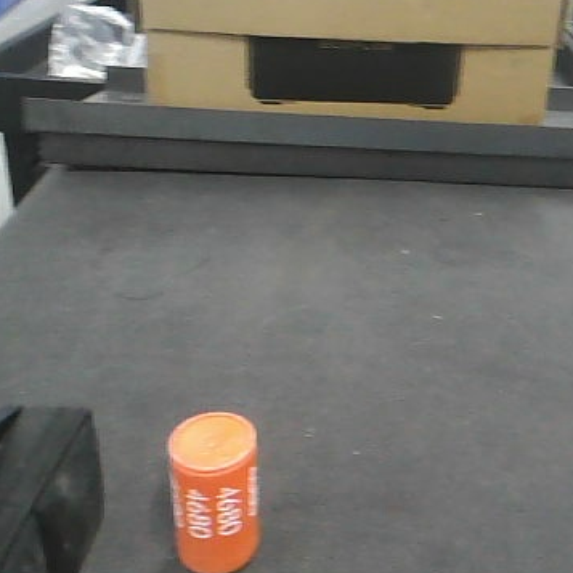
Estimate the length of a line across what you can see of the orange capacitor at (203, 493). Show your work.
True span ~ 4.5 cm
Edge pixels: (172, 495), (257, 492)
Apparent span = sqrt((257 - 172)**2 + (495 - 492)**2) = 85 px
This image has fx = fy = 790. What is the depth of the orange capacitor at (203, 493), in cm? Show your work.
Distance from the camera = focal length * true span / apparent span = 790 * 4.5 / 85 = 41.8 cm
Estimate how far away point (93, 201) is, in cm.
84.9
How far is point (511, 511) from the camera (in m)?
0.498
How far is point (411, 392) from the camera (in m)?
0.593
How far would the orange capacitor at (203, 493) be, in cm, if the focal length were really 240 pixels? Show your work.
Distance from the camera = focal length * true span / apparent span = 240 * 4.5 / 85 = 12.7 cm
